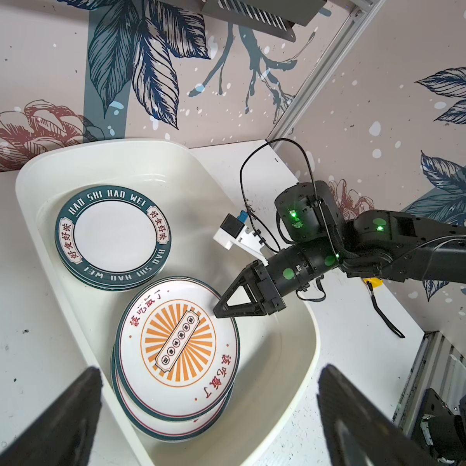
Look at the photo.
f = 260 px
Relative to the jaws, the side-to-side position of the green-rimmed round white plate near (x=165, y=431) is 0.053 m left.
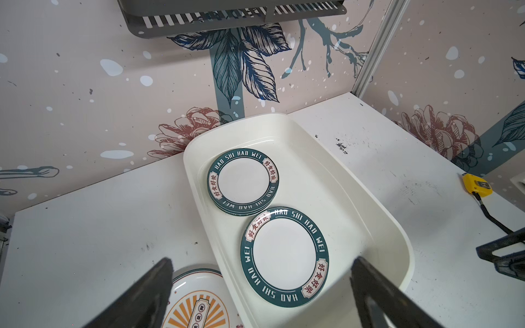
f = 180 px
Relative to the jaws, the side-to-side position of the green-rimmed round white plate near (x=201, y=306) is 0.106 m left.
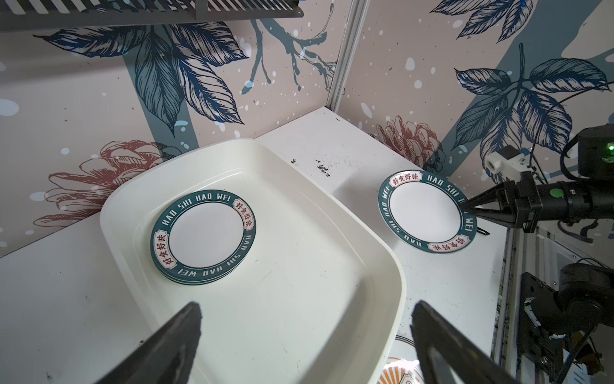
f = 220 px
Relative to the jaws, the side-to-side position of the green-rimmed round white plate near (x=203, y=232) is 0.195 m left.
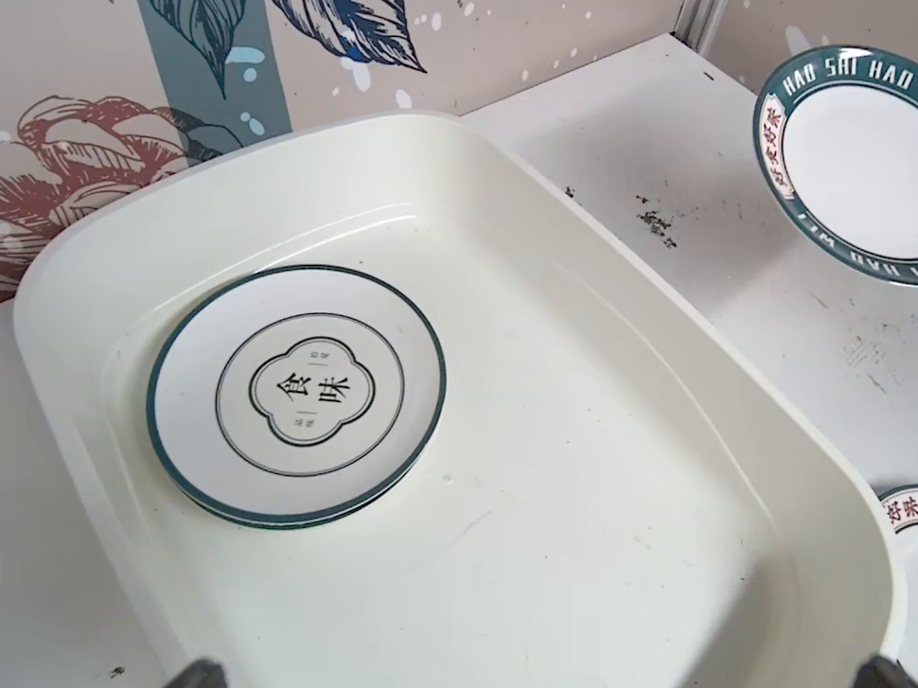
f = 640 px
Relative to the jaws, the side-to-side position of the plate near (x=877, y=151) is 0.236 m right.
